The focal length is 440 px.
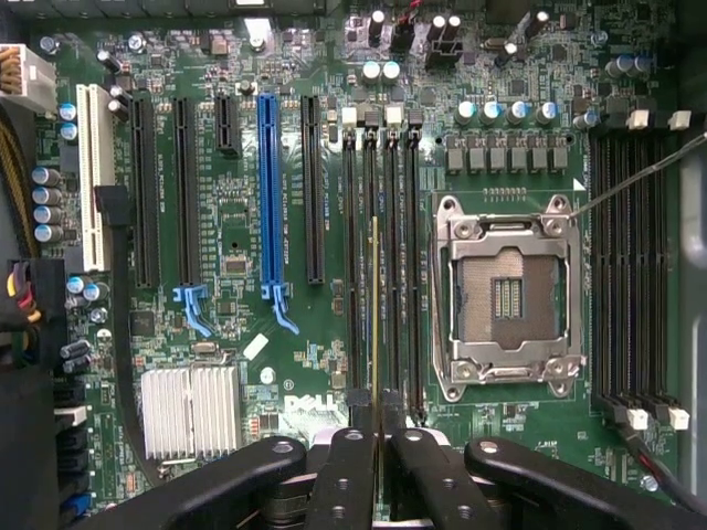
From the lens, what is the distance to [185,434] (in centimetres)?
21.1

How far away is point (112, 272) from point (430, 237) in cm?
15.2

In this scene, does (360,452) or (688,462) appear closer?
(360,452)

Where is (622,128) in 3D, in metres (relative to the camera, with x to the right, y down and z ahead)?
(0.126, -0.066, 0.200)

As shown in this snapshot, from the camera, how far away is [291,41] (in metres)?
0.213

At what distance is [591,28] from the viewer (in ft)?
0.715

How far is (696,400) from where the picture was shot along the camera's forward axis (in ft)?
0.711

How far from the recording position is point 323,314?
0.218 metres

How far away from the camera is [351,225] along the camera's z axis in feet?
0.705

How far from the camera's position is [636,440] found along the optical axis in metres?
0.202

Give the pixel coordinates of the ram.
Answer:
(377, 310)

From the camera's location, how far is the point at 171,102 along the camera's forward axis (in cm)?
21.2

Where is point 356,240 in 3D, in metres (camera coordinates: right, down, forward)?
(0.002, -0.015, 0.215)

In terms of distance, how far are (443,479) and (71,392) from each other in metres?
0.197

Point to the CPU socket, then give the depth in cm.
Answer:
(506, 294), 21.8 cm

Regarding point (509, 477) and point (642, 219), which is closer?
point (509, 477)

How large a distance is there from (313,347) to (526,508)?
5.43 inches

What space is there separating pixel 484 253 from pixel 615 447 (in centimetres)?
12.5
